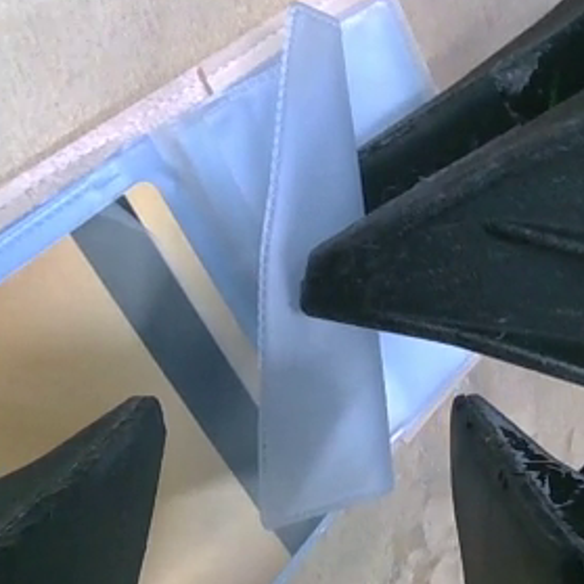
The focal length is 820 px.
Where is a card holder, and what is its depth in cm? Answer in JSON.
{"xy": [135, 264], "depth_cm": 16.0}
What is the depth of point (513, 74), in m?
0.167
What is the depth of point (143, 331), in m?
0.162
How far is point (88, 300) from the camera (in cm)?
15.5
